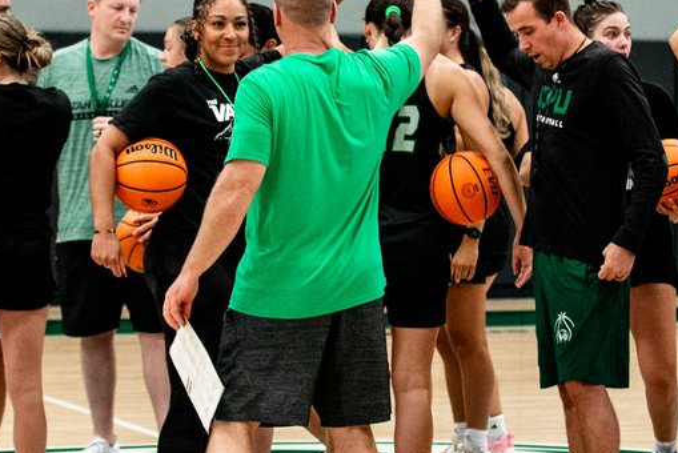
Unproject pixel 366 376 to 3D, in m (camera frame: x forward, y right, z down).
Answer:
(5.35, 0.09, 0.46)

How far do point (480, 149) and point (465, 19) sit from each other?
29.4 inches

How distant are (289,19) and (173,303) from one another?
3.04 feet

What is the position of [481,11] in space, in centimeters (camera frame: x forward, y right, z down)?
(685, 57, -86)

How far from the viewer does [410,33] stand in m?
5.68

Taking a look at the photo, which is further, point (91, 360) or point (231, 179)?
point (91, 360)

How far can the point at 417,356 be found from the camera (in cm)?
628

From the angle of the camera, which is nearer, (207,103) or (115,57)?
(207,103)

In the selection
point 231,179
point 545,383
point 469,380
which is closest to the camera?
point 231,179

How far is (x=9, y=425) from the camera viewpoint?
358 inches

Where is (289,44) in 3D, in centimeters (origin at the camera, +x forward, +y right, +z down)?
(528, -15, -56)

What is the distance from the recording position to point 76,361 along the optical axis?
38.9 feet

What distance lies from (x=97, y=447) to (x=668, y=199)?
2.82 m

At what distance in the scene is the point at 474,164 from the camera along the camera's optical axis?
245 inches

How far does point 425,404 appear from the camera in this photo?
6205mm

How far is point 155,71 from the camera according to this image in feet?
25.1

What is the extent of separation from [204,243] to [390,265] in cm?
124

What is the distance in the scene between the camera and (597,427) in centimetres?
585

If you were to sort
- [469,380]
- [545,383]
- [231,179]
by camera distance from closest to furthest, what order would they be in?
[231,179] → [545,383] → [469,380]

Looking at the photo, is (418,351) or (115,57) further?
(115,57)

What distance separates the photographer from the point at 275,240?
17.2 ft

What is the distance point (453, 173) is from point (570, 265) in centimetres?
56

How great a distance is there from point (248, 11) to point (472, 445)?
7.67ft
